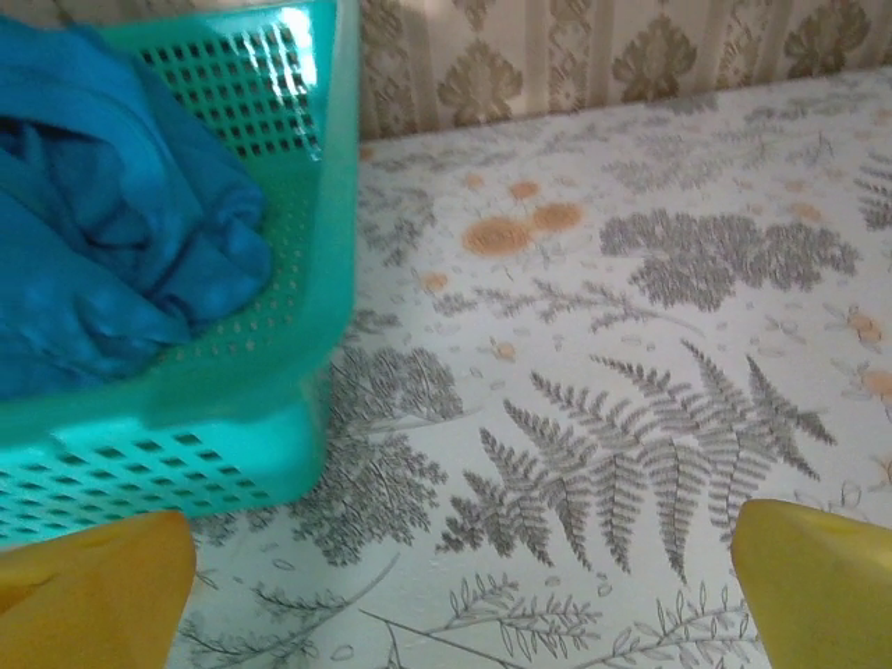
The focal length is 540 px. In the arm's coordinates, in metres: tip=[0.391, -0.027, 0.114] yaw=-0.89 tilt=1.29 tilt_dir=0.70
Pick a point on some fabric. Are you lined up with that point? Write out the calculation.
Fabric: at (131, 244)
Spot straight below the gripper: below the picture
Offset right in the picture ~ -0.177 m
Offset up in the picture ~ 0.200 m
Picture right, in the arm's axes = (cos(yaw), sin(yaw)) = (cos(-0.89), sin(-0.89)) = (0.629, -0.777)
Picture up, in the arm's axes = (-sin(yaw), cos(yaw)) = (0.777, 0.629)
Move = offset right * picture right + offset up * picture up = -0.177 * (0.629, -0.777) + 0.200 * (0.777, 0.629) = (0.044, 0.263) m
Goal = tip + move = (0.391, -0.027) + (0.044, 0.263) = (0.435, 0.236) m
Length of the move = sqrt(0.044**2 + 0.263**2) = 0.267 m
Lined up (within 0.02 m)? 0.267 >= 0.02, so no
